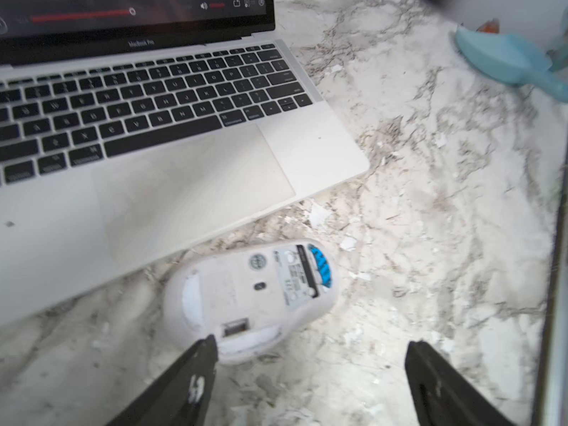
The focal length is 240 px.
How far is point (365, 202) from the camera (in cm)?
23.2
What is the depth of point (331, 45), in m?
0.331
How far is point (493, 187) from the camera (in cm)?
27.6
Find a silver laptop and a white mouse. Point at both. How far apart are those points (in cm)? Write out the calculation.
Silver laptop: pixel (151, 123), depth ~ 21.3 cm
White mouse: pixel (248, 294), depth ~ 14.3 cm
Gap in the image plane ~ 16.0 cm
Depth gap = 21.3 - 14.3 = 7.0 cm
Total distance = sqrt(gap in the image plane**2 + depth gap**2) = sqrt(16.0**2 + 7.0**2) = 17.5 cm
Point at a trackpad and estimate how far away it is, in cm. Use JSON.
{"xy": [175, 194], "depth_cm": 19.1}
